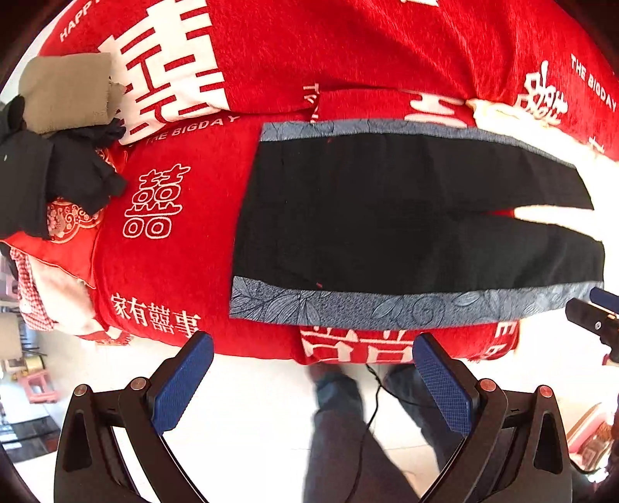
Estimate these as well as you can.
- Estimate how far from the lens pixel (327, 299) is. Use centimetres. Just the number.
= 33.4
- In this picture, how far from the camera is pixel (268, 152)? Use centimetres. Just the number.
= 40.8
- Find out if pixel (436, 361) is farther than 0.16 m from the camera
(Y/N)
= N.
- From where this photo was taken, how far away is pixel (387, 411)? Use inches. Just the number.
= 28.5
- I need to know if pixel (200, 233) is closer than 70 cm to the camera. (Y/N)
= Y.
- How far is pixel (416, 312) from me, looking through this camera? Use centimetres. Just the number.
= 31.2
